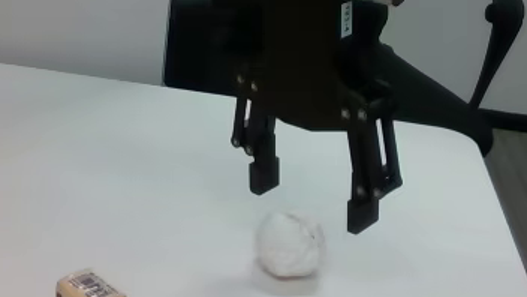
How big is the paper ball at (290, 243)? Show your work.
Actual span ≈ 3.9 cm
Opposite edges: (290, 210), (290, 279)
Span in the image = 279 − 210 = 69 px
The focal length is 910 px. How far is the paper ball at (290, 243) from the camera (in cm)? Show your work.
Distance from the camera = focal length × actual span / span in the image = 910 × 3.9 / 69 = 51.4 cm
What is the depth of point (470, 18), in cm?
264.4
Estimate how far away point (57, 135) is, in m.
0.676
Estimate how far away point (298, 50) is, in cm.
40.5
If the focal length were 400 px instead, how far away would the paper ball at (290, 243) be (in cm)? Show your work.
Distance from the camera = focal length × actual span / span in the image = 400 × 3.9 / 69 = 22.6 cm
